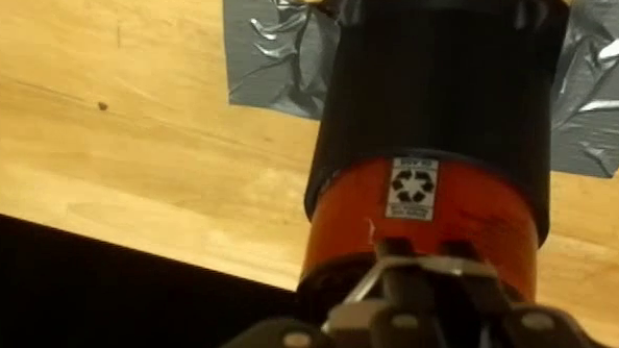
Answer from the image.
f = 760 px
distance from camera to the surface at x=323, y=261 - 213 millimeters
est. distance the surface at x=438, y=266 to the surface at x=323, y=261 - 59 millimeters
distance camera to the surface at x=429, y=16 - 244 millimeters
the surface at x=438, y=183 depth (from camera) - 216 millimeters
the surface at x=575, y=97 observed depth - 285 millimeters
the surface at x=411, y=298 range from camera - 138 millimeters
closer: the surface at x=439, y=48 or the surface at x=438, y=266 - the surface at x=438, y=266
